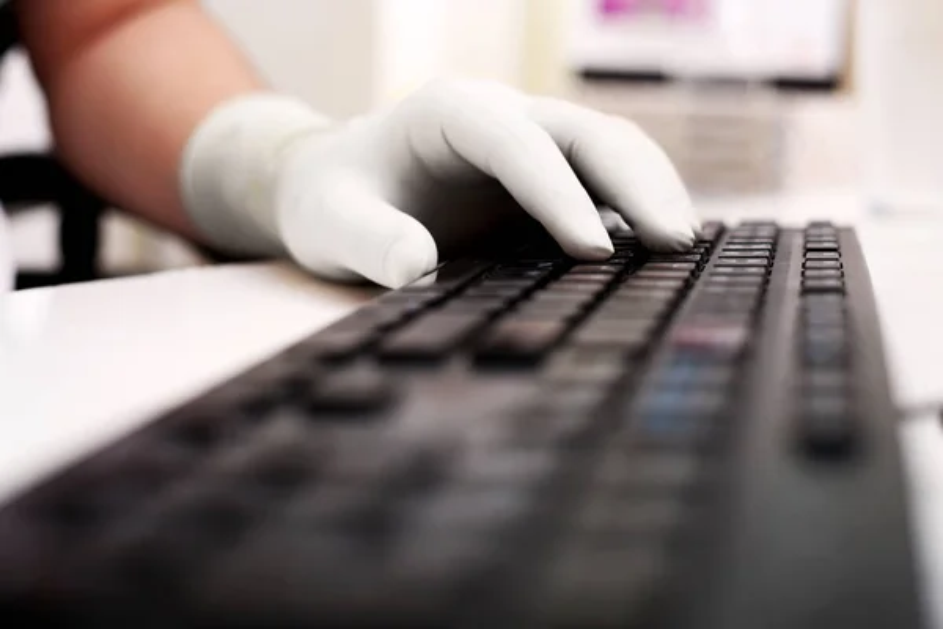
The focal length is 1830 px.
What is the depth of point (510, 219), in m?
0.63
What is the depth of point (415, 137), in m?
0.59
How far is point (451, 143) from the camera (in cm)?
59.0
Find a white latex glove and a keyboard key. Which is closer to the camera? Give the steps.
White latex glove: at (421, 181), depth ~ 60.8 cm
Keyboard key: at (431, 337), depth ~ 42.4 cm
Depths: 42.4 < 60.8
Closer: keyboard key
